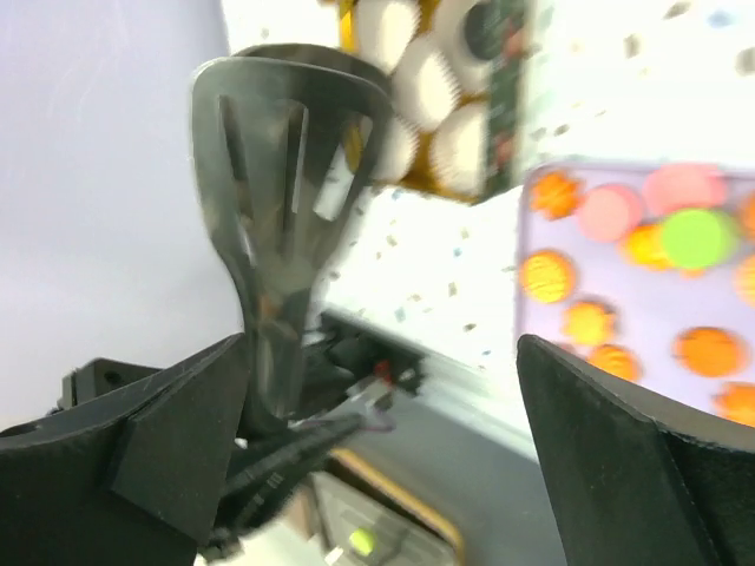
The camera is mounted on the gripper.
Splitting the image down the middle and listing items per half, on which half's list, left or right, does the pink round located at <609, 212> appear? Format: JSON
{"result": "right"}

After exchanging the two side halves of this picture, would the left half contain the pink round? Format: JSON
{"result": "yes"}

Suppose you stand behind the camera facing the same way. Which shoulder, left or right, is the purple tray located at <656, 305> closer to? Format: JSON
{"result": "right"}

